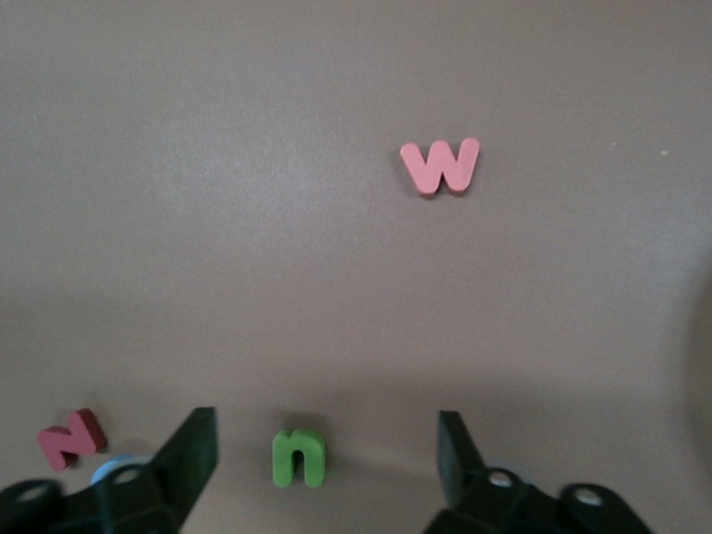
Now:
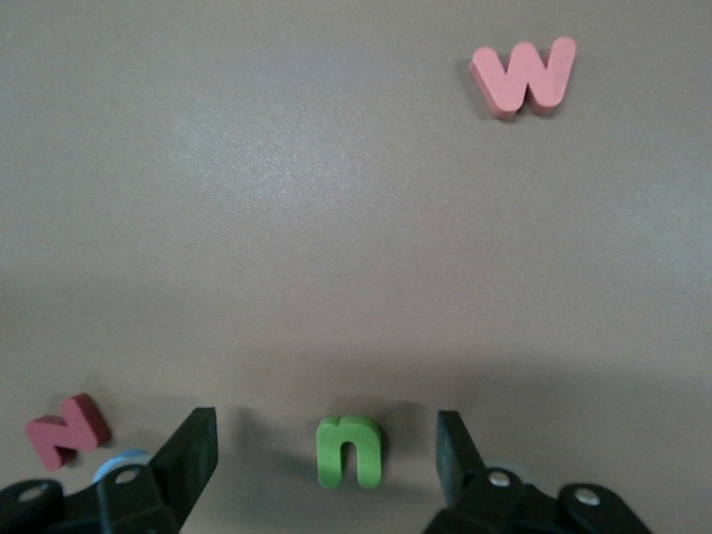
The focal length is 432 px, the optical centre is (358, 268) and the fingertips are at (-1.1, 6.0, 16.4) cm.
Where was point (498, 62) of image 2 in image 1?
[420, 155]
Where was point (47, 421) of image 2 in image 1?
[55, 430]
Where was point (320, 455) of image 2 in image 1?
[275, 461]
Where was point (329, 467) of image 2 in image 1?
[283, 471]
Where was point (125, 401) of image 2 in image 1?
[119, 414]
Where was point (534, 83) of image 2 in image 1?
[447, 172]
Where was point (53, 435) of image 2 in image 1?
[60, 442]
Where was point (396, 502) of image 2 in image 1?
[335, 499]
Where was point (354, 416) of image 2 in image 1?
[303, 429]
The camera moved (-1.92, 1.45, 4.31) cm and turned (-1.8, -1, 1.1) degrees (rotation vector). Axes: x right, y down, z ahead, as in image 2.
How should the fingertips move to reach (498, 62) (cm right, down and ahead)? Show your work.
Match in image 1: (420, 155)
Lens distortion: small
With the camera's turn undone = (420, 155) rotated by (1.8, 1, -1.1) degrees = (426, 139)
Parallax in y = 139 - 62 = 77 px
Pixels from centre = 139 - 268 = -129 px
Depth = (focal length · move down - pixels from centre · move ahead) / parallax = (432 · 1.45 - (-129) · 4.31) / 77 = (626.4 - (-555.99)) / 77 = 1182.39 / 77 = 15.4 cm
Right of the camera = (x - centre x) · depth / focal length = (498 - 358) · 15.4 / 432 = 5.0 cm
Down from the camera = (y - centre y) · depth / focal length = (62 - 268) · 15.4 / 432 = -7.3 cm
From the fingertips = (right, down, depth) - fingertips = (5.0, -7.3, 15.4) - (-1.1, 6.0, 16.4) = (6.1, -13.3, -1.0) cm
Would closing now pinch that exact spot? no
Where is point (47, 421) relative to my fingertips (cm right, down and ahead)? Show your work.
Match in image 1: (55, 430)
Lens distortion: small
With the camera's turn undone = (55, 430) rotated by (1.8, 1, -1.1) degrees = (72, 418)
Parallax in x = 72 - 47 = 25 px
Pixels from centre = 72 - 358 = -286 px
Depth = (focal length · move right - pixels from centre · move ahead) / parallax = (432 · (-1.92) - (-286) · 4.31) / 25 = (-829.44 - (-1232.66)) / 25 = 403.22 / 25 = 16.1 cm
Right of the camera ≈ -11.8 cm
Down from the camera ≈ 5.7 cm
From the fingertips = (right, down, depth) - fingertips = (-11.8, 5.7, 16.1) - (-1.1, 6.0, 16.4) = (-10.7, -0.3, -0.3) cm
Would closing now pinch that exact spot? no
